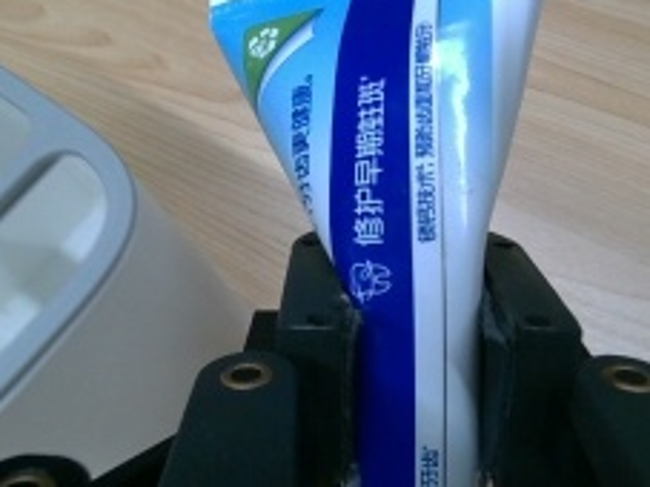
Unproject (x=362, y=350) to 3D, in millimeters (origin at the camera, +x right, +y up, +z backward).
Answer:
(5, -14, -83)

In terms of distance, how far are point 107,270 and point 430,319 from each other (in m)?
0.07

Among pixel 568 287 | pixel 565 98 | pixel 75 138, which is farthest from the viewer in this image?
pixel 565 98

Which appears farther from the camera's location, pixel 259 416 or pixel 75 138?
pixel 75 138

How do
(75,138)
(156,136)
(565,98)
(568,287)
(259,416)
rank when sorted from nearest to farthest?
(259,416), (75,138), (568,287), (565,98), (156,136)

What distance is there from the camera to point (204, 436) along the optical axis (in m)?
0.06

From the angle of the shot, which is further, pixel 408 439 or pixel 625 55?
pixel 625 55

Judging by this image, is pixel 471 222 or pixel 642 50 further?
pixel 642 50

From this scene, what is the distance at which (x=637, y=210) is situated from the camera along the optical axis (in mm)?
221

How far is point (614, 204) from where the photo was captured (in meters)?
0.22

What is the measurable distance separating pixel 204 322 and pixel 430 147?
109 mm

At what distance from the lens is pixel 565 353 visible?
73 mm

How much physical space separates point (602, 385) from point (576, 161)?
184 millimetres

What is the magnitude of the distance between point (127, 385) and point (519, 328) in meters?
0.11

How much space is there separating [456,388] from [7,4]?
34.9cm

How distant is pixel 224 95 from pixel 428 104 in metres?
0.22

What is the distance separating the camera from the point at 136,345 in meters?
0.15

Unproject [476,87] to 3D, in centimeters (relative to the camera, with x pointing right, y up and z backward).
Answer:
(1.9, 2.0, -7.8)

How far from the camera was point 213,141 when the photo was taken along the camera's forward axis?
0.27m

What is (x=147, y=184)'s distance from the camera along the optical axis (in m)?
0.27

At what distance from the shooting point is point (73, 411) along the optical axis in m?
0.14

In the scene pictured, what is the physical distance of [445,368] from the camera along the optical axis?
0.261 feet

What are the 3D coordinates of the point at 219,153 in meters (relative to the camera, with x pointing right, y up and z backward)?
(-0.045, 0.039, -0.271)
